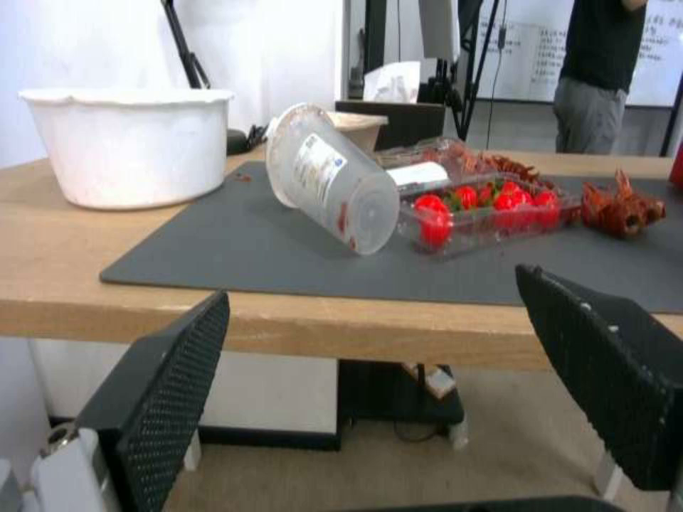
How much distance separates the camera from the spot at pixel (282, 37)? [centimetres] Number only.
78
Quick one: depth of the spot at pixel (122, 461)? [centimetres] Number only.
7
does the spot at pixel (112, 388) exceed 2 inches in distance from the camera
yep
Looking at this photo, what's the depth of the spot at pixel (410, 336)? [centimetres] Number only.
25
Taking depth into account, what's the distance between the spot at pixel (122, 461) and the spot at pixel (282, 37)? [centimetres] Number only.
83
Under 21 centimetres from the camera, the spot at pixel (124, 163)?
nope
